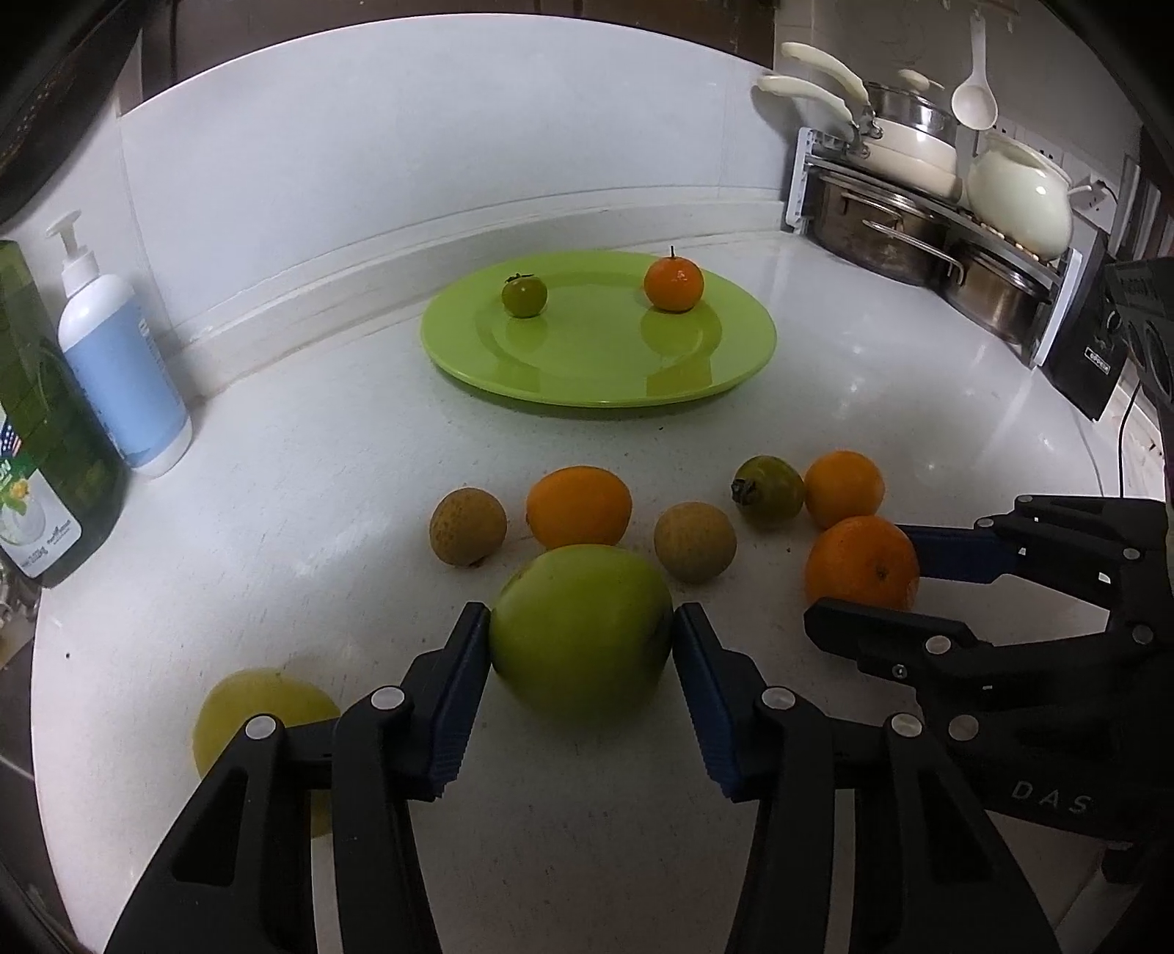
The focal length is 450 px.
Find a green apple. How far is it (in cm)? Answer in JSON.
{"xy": [577, 624], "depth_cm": 9.7}
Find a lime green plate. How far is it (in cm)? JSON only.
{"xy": [596, 349], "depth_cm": 25.5}
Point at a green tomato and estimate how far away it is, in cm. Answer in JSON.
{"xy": [523, 296], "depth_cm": 27.0}
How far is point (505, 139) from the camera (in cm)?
28.6
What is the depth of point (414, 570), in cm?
16.0
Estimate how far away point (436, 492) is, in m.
0.187
